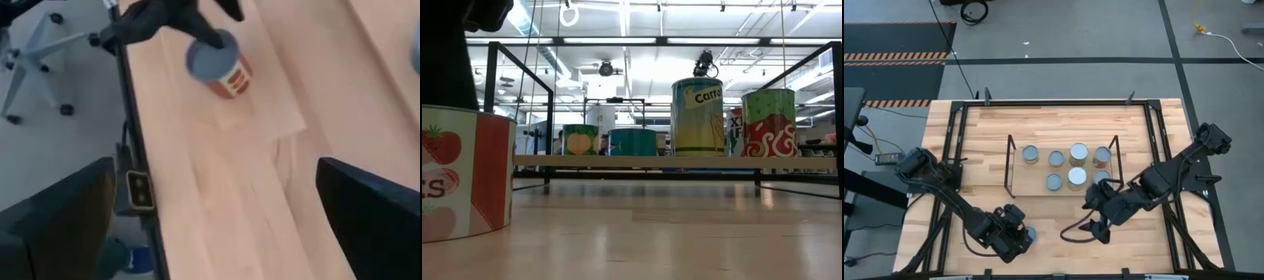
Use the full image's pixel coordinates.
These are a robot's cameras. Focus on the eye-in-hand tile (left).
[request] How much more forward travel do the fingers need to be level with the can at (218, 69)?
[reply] 25.2 centimetres.
